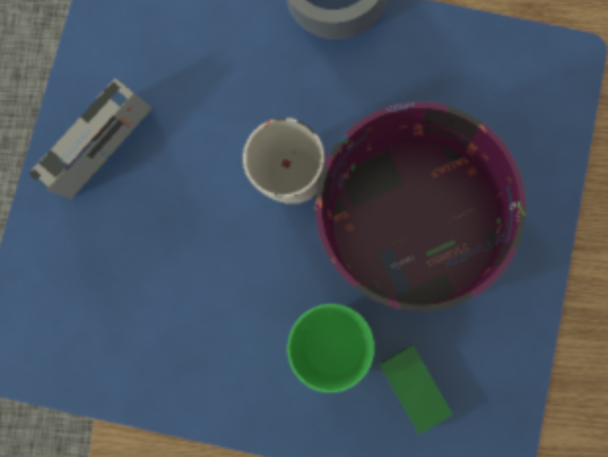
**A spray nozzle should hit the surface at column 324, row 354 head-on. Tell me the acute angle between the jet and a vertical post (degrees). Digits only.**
0

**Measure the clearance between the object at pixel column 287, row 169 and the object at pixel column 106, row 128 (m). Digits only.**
0.12

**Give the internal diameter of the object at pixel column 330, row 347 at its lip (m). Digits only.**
0.07

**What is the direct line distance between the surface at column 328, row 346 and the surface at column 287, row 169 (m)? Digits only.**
0.17

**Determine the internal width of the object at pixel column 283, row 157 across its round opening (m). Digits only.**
0.06

